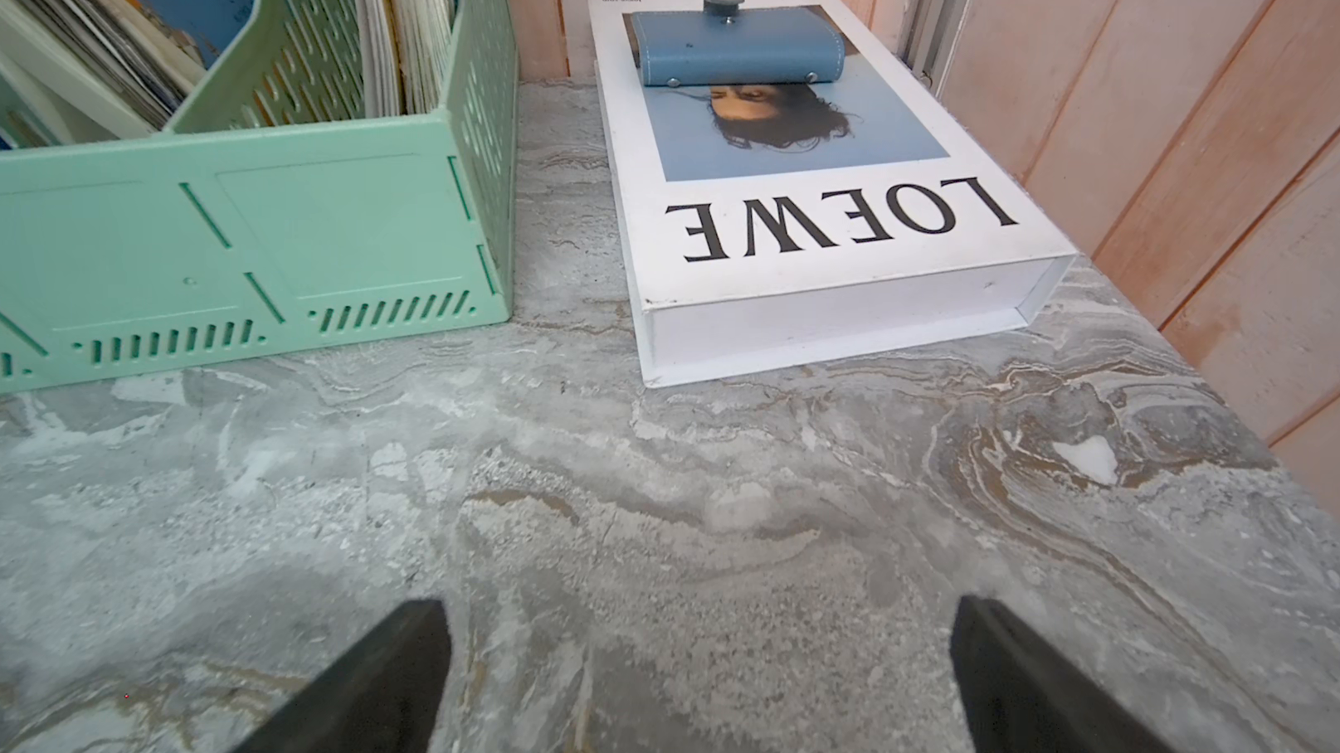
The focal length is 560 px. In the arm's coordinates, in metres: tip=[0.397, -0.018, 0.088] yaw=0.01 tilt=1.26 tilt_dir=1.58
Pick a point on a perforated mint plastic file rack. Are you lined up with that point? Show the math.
Perforated mint plastic file rack: at (198, 253)
Where the gripper would land if lowered vertically: (706, 734)
Error right in the picture ≈ -0.174 m
Error up in the picture ≈ 0.115 m
Picture right, in the arm's axes = (cos(yaw), sin(yaw)) = (cos(0.01), sin(0.01)) = (1.000, 0.010)
Picture up, in the arm's axes = (-sin(yaw), cos(yaw)) = (-0.010, 1.000)
Move = error right × picture right + error up × picture up = -0.174 × (1.000, 0.010) + 0.115 × (-0.010, 1.000) = (-0.175, 0.113) m
Target = tip + move = (0.397, -0.018) + (-0.175, 0.113) = (0.222, 0.095) m
Distance to move = √((-0.175)² + 0.113²) = 0.208 m
Lined up (within 0.02 m)? 0.208 ≥ 0.02, so no
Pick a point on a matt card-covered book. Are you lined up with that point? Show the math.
Matt card-covered book: at (800, 224)
Where the gripper would land if lowered vertically: (706, 734)
Error right in the picture ≈ 0.037 m
Error up in the picture ≈ 0.151 m
Picture right, in the arm's axes = (cos(yaw), sin(yaw)) = (cos(0.01), sin(0.01)) = (1.000, 0.010)
Picture up, in the arm's axes = (-sin(yaw), cos(yaw)) = (-0.010, 1.000)
Move = error right × picture right + error up × picture up = 0.037 × (1.000, 0.010) + 0.151 × (-0.010, 1.000) = (0.035, 0.151) m
Target = tip + move = (0.397, -0.018) + (0.035, 0.151) = (0.432, 0.133) m
Distance to move = √(0.035² + 0.151²) = 0.155 m
Lined up (within 0.02 m)? 0.155 ≥ 0.02, so no
